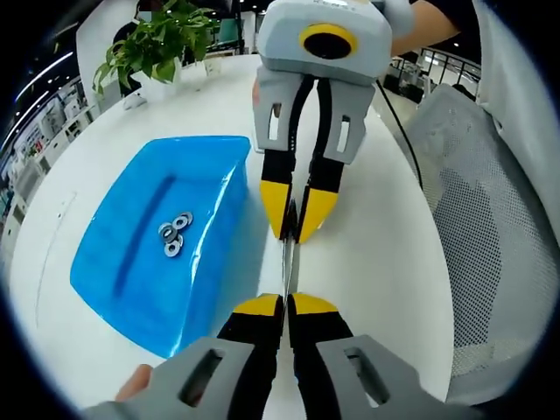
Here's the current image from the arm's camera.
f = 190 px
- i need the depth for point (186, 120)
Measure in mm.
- ~291 millimetres
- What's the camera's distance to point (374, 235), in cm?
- ~15.7 centimetres
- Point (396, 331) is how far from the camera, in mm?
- ~103 millimetres
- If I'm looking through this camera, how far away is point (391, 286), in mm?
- ~127 millimetres
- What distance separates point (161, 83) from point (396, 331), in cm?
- ~69.4 centimetres
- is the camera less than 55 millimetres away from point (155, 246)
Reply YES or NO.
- NO
